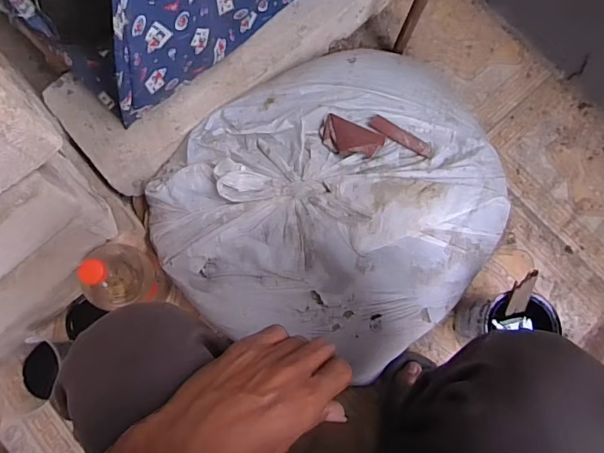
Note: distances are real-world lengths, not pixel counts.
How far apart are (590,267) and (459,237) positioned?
0.894ft

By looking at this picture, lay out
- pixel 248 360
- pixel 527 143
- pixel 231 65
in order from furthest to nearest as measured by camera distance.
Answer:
pixel 527 143 → pixel 231 65 → pixel 248 360

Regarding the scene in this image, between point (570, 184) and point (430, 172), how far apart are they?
0.989ft

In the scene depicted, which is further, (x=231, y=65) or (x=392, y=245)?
(x=231, y=65)

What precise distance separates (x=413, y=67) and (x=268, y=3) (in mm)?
251

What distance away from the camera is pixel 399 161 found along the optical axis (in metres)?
0.656

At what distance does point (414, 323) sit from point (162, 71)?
49.2 centimetres

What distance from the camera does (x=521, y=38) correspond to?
82.4 centimetres

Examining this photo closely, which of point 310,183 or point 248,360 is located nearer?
point 248,360

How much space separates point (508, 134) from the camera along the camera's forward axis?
789 millimetres

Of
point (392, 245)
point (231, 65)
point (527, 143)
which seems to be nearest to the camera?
point (392, 245)

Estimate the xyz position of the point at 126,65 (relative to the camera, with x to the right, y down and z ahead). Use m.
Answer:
(-0.199, -0.184, 0.500)

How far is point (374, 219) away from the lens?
0.623m

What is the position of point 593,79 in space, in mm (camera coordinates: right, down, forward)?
(519, -261, 781)

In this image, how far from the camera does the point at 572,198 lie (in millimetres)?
763

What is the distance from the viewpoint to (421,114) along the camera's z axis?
26.42 inches

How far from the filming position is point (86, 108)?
0.686 m

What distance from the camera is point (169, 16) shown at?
502 mm

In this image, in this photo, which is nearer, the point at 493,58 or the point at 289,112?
the point at 289,112

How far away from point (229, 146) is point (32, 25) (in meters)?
0.301

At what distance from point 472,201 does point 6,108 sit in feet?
1.873

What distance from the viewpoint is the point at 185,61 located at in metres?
0.599

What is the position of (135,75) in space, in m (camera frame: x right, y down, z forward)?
(-0.202, -0.183, 0.533)
